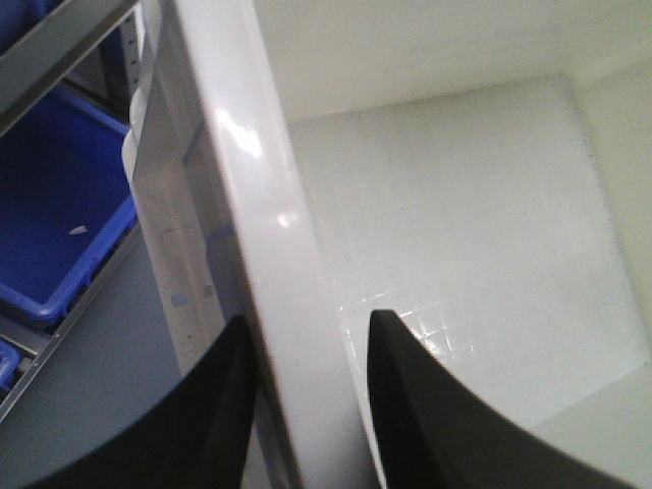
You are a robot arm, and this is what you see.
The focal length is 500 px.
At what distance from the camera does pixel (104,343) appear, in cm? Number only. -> 100.7
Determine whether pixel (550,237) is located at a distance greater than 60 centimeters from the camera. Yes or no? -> no
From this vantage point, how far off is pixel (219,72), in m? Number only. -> 0.099
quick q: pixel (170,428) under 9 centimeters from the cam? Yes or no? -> yes
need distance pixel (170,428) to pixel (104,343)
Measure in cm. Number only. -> 103.9
